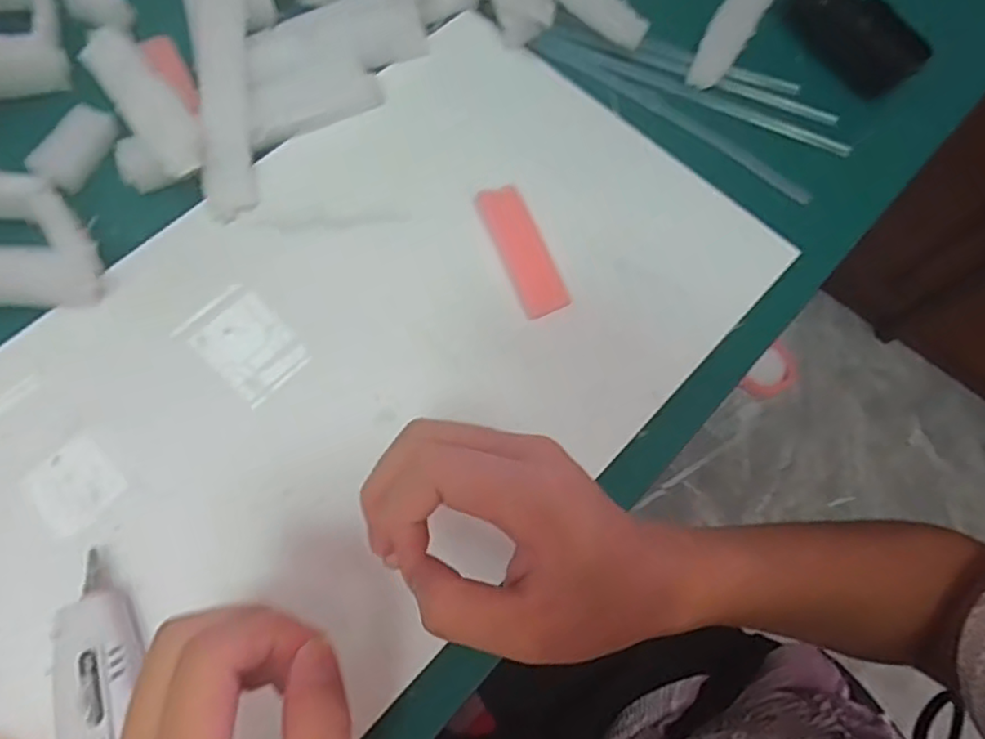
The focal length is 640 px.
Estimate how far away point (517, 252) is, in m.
0.399
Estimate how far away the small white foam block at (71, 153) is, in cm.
41.9
